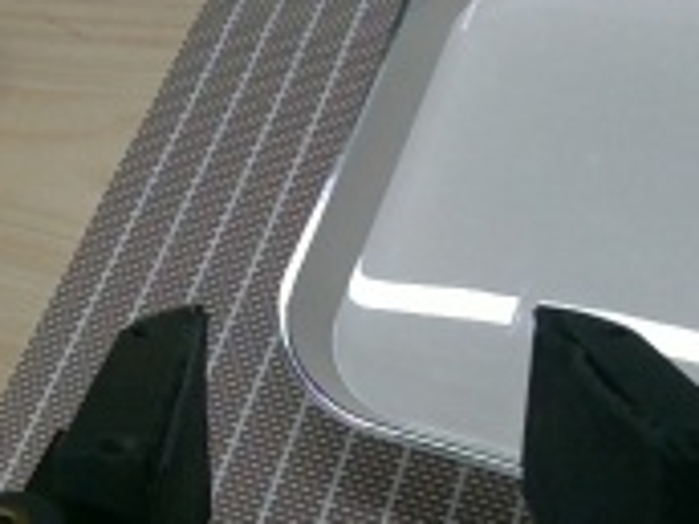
1. What is the distance between the surface at (607, 67) and the surface at (327, 67), measured point to point (cm)? A rough figure will do.
7
2. Find the distance between the surface at (607, 67) and the camera. Report lengths in cm. A rough figure will do.
23
3. Estimate the distance from the camera to the surface at (34, 521). Report lengths in cm. A rough figure will do.
7
4. Depth to the surface at (408, 87), please. Report lengths in cm. A rough figure will do.
23
5. is the camera less than 20 centimeters away from the surface at (237, 188)
nope
6. In this picture, how far from the camera is the surface at (327, 67) (cm)? A rough figure will do.
25
